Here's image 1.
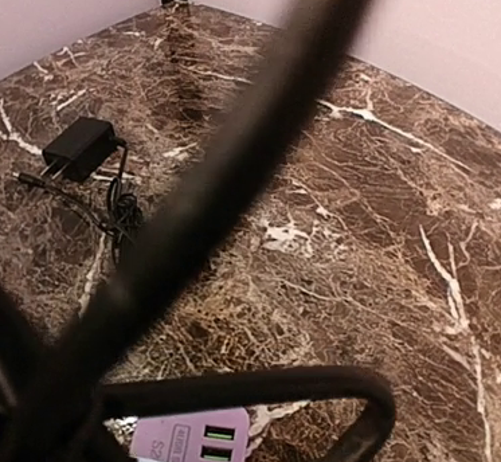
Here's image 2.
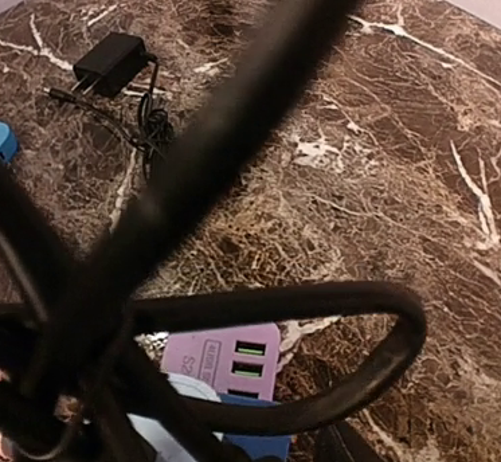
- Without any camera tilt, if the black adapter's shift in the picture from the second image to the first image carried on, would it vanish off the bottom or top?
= bottom
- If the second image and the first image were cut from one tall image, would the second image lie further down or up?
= down
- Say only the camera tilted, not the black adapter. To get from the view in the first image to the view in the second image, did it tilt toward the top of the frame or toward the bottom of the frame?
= toward the bottom of the frame
